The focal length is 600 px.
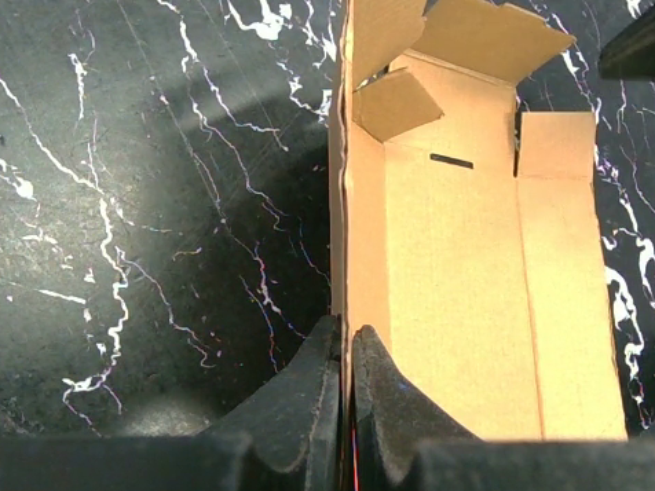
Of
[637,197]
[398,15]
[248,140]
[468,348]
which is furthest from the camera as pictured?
[637,197]

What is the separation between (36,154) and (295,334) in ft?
0.44

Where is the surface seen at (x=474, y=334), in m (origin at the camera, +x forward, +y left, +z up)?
(0.307, -0.077, -0.047)

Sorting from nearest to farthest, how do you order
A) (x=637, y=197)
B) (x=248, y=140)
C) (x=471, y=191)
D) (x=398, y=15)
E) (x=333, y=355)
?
(x=333, y=355)
(x=398, y=15)
(x=248, y=140)
(x=471, y=191)
(x=637, y=197)

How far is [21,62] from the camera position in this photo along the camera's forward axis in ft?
0.80

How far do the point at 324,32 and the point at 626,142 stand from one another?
0.23m

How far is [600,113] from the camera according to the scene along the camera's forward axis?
1.283ft

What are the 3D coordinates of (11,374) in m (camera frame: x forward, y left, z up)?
(0.231, 0.121, -0.050)

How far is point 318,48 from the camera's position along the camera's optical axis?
0.30m

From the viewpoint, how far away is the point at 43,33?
0.820 ft

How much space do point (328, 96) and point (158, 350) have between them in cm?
14.7

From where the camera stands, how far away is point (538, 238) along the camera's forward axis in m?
0.33

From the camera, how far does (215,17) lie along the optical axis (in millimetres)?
282

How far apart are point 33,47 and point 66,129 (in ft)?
0.12

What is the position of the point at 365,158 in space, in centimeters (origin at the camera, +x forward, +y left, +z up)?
(30.1, -1.9, 4.3)

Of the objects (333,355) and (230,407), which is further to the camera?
(230,407)

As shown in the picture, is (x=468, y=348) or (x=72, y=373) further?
(x=468, y=348)

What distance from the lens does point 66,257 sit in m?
0.24

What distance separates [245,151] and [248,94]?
2.8cm

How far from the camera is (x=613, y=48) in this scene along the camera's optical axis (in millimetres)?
332

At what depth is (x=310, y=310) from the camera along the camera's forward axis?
0.29 metres

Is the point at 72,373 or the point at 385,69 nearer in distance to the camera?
the point at 72,373

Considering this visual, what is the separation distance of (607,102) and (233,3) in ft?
0.85
